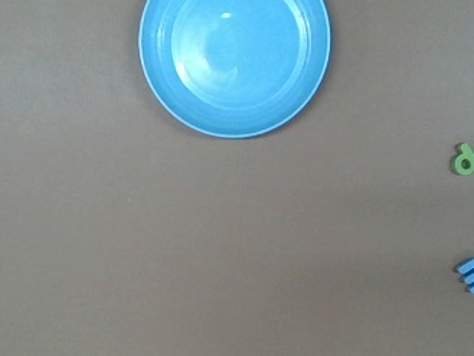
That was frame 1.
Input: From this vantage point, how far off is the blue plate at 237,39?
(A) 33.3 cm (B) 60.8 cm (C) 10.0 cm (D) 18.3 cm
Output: (B)
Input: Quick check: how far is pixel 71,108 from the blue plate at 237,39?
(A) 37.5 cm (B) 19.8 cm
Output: (B)
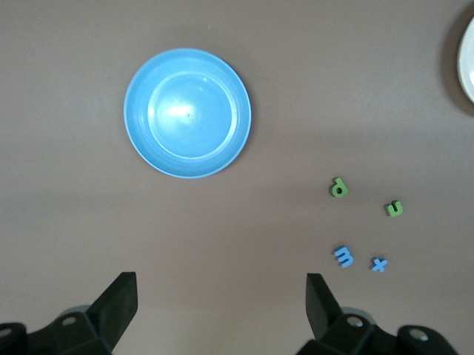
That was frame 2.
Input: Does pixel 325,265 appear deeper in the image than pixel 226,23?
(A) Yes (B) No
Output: (A)
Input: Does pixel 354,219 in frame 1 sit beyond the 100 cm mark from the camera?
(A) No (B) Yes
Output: (A)
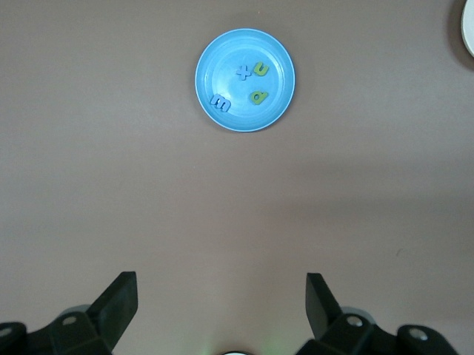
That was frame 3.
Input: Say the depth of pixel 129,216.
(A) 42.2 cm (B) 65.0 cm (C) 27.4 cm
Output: (B)
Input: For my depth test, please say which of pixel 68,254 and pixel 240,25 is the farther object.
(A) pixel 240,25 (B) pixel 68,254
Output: (B)
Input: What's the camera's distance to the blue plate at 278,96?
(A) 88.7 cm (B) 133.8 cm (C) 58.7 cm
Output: (C)
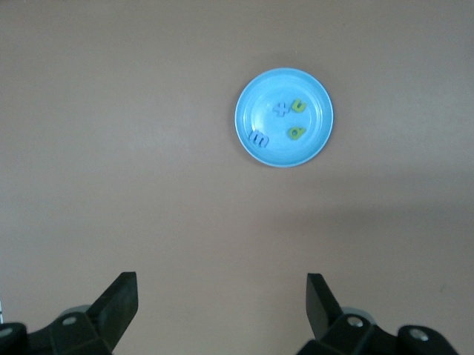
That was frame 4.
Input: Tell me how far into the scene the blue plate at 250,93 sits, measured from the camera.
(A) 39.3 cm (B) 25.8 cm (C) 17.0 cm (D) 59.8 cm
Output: (D)
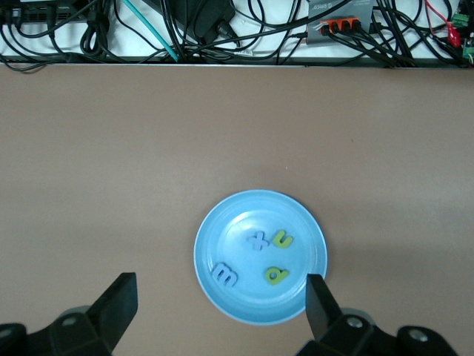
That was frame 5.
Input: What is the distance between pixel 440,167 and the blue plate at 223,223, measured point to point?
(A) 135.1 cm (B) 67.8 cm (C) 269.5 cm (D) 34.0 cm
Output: (D)
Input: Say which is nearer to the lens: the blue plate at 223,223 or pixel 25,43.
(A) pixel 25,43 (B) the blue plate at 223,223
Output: (B)
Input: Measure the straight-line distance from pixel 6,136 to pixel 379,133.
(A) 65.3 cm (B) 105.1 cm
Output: (A)
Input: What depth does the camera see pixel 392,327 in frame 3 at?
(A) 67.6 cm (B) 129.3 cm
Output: (A)
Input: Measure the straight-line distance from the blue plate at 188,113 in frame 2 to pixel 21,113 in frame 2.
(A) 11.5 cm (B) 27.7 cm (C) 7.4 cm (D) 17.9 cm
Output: (B)
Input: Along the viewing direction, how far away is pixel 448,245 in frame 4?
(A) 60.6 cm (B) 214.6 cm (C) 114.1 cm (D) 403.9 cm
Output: (A)
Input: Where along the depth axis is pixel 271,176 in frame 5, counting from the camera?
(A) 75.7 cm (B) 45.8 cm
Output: (B)
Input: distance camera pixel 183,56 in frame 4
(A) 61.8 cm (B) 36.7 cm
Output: (A)
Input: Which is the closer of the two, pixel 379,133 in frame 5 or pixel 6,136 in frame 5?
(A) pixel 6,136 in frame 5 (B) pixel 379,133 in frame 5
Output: (B)
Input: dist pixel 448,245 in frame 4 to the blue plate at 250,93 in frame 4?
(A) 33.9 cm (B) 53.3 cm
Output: (B)
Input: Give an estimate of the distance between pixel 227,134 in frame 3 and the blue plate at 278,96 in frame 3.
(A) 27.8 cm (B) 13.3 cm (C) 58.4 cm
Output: (B)
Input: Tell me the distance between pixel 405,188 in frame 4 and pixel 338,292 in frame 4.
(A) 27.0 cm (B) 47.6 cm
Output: (A)
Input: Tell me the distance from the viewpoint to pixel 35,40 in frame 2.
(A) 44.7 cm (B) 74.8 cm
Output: (A)
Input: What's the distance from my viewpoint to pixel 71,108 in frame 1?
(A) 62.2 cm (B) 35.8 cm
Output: (A)
